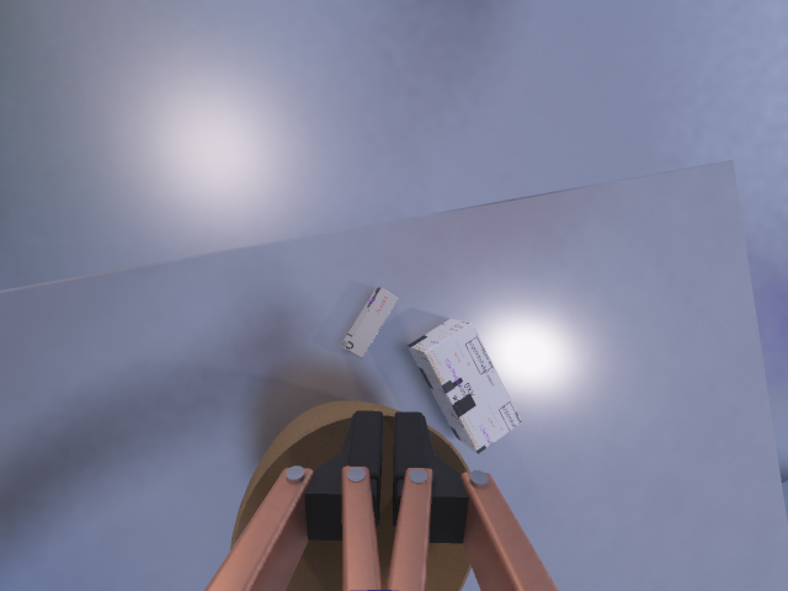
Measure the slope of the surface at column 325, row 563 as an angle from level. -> 76°.
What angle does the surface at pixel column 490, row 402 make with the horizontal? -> 0°.
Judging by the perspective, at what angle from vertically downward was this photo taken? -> 17°.
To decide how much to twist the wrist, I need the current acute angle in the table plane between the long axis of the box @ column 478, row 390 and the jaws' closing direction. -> 59°.
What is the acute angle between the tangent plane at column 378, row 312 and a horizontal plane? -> 1°.
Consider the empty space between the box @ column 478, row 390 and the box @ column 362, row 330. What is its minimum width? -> 3 cm.
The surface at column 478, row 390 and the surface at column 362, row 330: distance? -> 11 cm.
